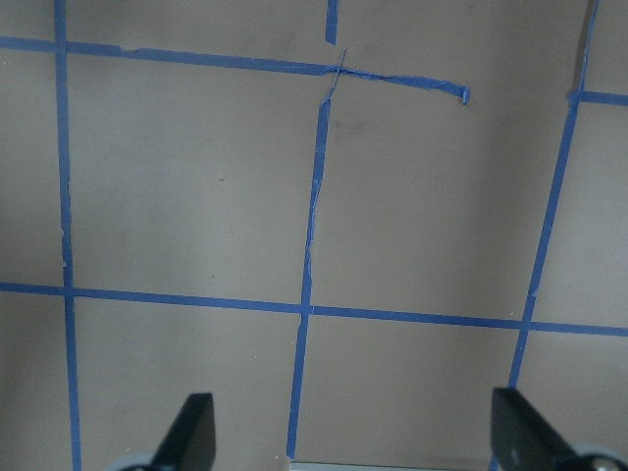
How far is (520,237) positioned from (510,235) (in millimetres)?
11

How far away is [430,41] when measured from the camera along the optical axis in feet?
1.389

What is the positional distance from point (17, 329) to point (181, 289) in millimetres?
183

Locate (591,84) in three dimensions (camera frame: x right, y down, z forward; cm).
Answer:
(26.4, -14.5, 43.6)

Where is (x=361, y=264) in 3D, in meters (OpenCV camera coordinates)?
(0.047, 0.030, 0.475)

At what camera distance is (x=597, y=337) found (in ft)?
1.646

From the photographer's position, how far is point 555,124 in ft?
1.458

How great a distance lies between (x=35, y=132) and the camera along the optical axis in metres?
0.435

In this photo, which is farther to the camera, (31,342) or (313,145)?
(31,342)

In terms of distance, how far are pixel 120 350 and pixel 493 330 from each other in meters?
0.405

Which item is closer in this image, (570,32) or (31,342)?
(570,32)

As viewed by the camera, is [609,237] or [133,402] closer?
[609,237]

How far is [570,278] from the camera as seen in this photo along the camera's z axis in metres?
0.484

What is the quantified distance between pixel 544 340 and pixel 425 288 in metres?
0.149

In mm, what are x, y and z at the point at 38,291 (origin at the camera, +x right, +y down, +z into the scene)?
(-289, 59, 474)

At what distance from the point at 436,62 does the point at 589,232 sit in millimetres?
237

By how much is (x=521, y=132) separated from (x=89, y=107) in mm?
415

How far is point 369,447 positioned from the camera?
53.0cm

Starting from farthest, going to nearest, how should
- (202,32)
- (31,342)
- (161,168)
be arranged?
1. (31,342)
2. (161,168)
3. (202,32)

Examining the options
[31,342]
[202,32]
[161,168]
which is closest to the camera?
[202,32]

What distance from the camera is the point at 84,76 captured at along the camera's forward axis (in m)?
0.423

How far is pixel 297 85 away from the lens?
1.412 ft

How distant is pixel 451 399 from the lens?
1.697 ft
